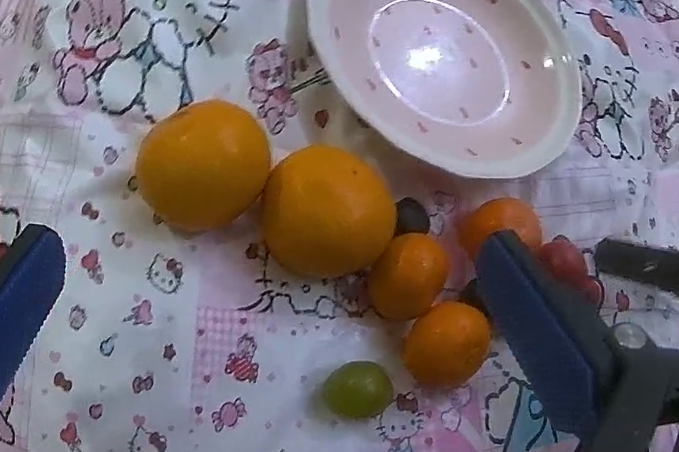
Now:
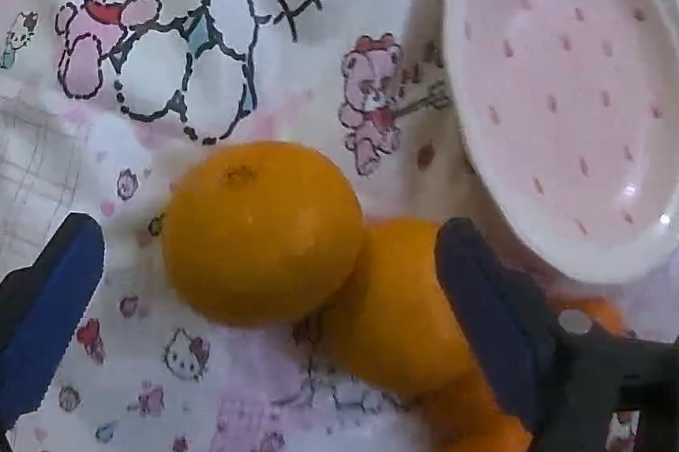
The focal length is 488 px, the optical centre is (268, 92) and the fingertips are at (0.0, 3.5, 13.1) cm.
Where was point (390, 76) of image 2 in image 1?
[281, 65]
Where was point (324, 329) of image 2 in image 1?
[269, 244]
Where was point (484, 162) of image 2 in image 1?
[371, 116]
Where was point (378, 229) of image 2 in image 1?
[288, 160]
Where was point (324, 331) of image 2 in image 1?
[269, 248]
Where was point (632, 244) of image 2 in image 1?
[523, 156]
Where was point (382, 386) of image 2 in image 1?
[327, 288]
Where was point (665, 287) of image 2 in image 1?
[578, 191]
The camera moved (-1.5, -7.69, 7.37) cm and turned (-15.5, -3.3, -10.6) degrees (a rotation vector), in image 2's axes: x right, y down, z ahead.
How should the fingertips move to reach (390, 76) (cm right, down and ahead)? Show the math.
Same point in image 1: (281, 65)
Lens distortion: small
Corrected for the turn = (281, 65) rotated by (15.5, 3.3, 10.6) degrees = (328, -67)
Shift in y = -67 - 76 = -143 px
Pixels from centre = -67 - 92 = -159 px
Depth = (focal length * move down - pixels from centre * move ahead) / shift = (488 * (-7.69) - (-159) * 7.37) / (-143) = (-3752.72 - (-1171.83)) / (-143) = -2580.89 / (-143) = 18.0 cm
Right of the camera = (x - centre x) * depth / focal length = (390 - 268) * 18.0 / 488 = 4.5 cm
Down from the camera = (y - centre y) * depth / focal length = (76 - 92) * 18.0 / 488 = -0.6 cm
From the fingertips = (right, down, depth) - fingertips = (4.5, -0.6, 18.0) - (0.0, 3.5, 13.1) = (4.5, -4.1, 4.9) cm
Between the fingers? no
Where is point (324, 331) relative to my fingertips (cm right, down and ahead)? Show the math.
Same point in image 1: (269, 248)
Lens distortion: too large to triangulate
Depth ~ 15.1 cm
Right of the camera ~ 1.9 cm
Down from the camera ~ 8.2 cm
From the fingertips = (right, down, depth) - fingertips = (1.9, 8.2, 15.1) - (0.0, 3.5, 13.1) = (1.9, 4.7, 2.0) cm
Between the fingers? no
